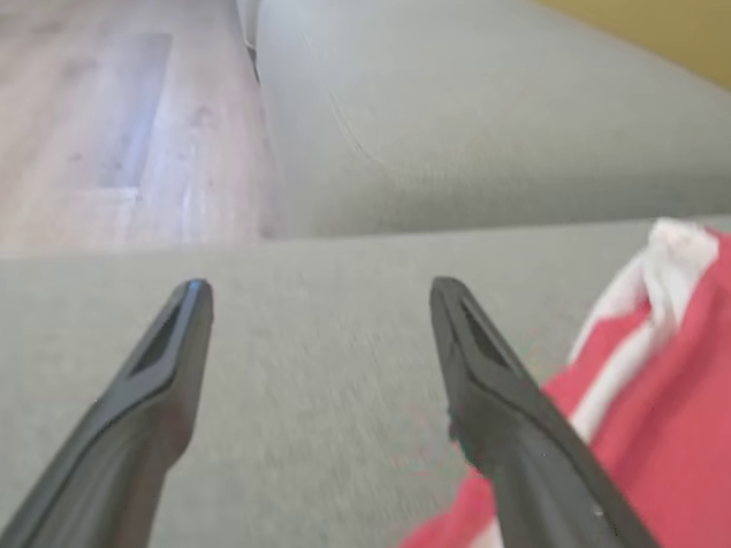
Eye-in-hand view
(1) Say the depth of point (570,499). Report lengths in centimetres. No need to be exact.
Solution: About 7 centimetres.
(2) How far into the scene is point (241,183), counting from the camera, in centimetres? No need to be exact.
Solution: Point (241,183) sits about 113 centimetres away.
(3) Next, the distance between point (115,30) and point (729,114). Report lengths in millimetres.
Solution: Around 1996 millimetres.
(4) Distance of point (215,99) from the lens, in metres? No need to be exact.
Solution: It's about 1.48 metres away.
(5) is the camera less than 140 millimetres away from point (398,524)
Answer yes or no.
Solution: No
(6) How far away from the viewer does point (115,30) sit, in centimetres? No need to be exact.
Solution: 196 centimetres or so.
